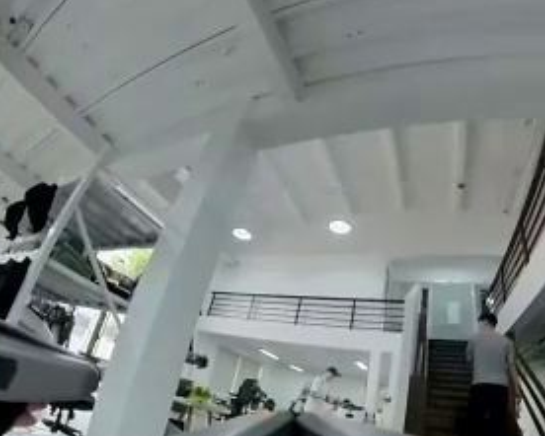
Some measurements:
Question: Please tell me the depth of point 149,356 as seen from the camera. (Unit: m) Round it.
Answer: about 1.1 metres

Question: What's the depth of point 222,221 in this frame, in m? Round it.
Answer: about 1.6 metres

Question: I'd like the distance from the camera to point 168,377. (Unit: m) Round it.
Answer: about 1.1 metres

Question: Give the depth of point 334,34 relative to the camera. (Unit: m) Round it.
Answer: about 1.5 metres

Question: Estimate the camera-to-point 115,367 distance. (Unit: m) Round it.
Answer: about 1.1 metres

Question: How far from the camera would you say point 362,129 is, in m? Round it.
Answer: about 1.6 metres

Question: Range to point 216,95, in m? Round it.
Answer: about 2.0 metres

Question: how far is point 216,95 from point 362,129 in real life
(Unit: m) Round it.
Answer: about 1.0 metres

